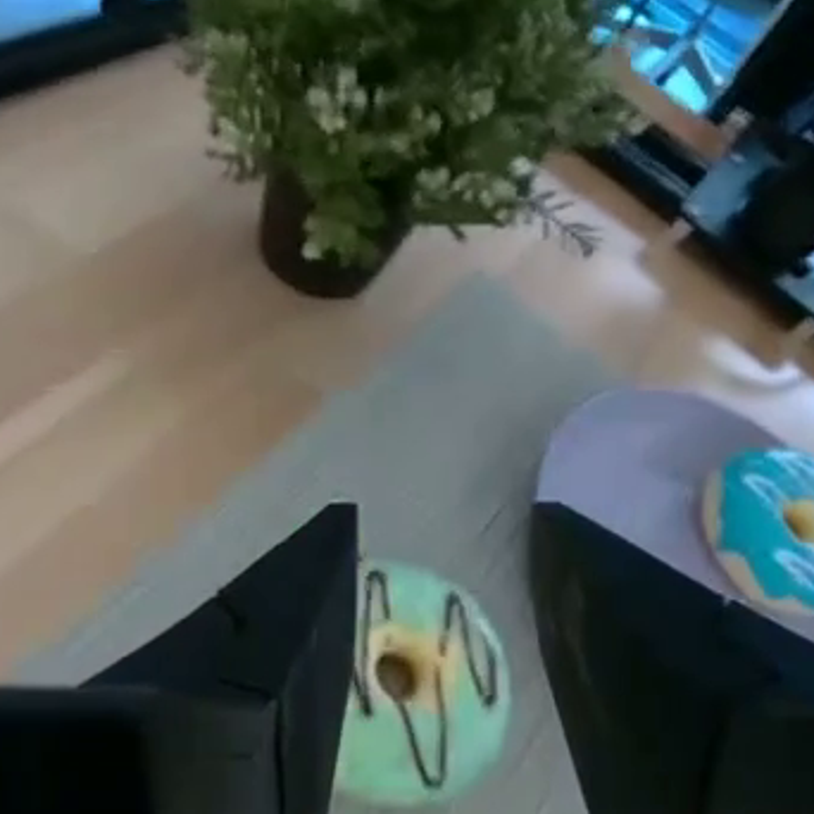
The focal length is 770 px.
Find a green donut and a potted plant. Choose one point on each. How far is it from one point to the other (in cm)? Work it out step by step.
Green donut: pixel (429, 693), depth ≈ 26.0 cm
Potted plant: pixel (403, 82), depth ≈ 24.9 cm
Gap across the image ≈ 20.2 cm
Depth gap = 26.0 − 24.9 = 1.1 cm
Distance = √(gap across the image² + depth gap²) = √(20.2² + 1.1²) = 20.2 cm
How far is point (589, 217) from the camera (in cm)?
51.3
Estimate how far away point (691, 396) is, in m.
0.407
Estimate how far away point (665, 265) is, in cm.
51.2
